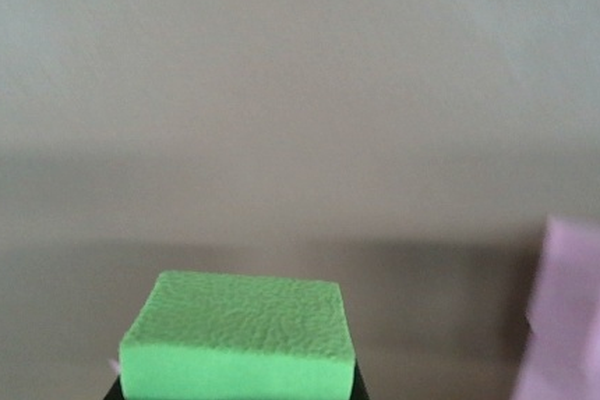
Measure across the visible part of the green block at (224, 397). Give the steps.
True size ≈ 5.3 cm
Endpoints: (126, 397), (348, 397)
Size in the image = 348 - 126 = 222 px
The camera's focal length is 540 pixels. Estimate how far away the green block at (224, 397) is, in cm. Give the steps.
Depth = focal length × true size / size in the image = 540 × 5.3 / 222 = 12.9 cm
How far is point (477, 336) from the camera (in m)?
0.299
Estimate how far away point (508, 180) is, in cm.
28.1
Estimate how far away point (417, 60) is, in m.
0.271
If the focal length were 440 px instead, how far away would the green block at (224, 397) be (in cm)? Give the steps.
Depth = focal length × true size / size in the image = 440 × 5.3 / 222 = 10.5 cm
